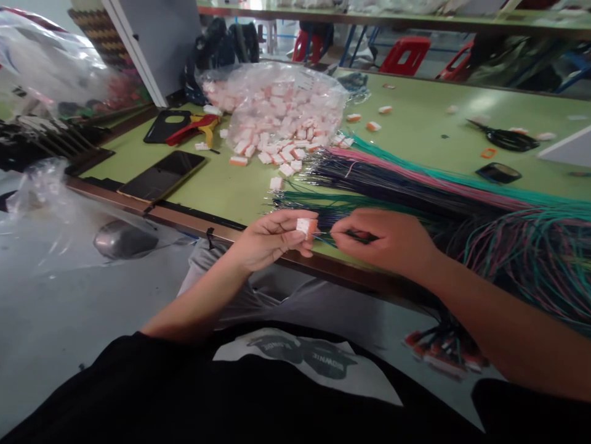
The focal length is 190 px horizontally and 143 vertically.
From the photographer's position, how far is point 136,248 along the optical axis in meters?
0.459

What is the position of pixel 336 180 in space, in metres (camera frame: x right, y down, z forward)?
(0.072, -0.101, 0.375)

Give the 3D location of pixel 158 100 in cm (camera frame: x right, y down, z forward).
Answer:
(-34.8, -41.2, 44.1)

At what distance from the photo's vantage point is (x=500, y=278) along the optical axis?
285 mm

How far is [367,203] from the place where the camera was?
354 millimetres

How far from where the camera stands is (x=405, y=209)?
1.166 feet

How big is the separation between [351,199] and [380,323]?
0.329 metres

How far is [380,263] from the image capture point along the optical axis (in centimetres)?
19.3

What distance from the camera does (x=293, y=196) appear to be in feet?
1.120

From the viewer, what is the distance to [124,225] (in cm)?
41.6

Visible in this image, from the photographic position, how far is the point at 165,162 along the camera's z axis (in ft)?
2.681

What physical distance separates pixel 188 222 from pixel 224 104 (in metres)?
0.386

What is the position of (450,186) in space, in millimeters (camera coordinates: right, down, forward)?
(272, -84, 406)

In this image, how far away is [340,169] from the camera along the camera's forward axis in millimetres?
385

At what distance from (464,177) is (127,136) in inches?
27.87

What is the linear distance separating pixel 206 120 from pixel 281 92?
193 millimetres
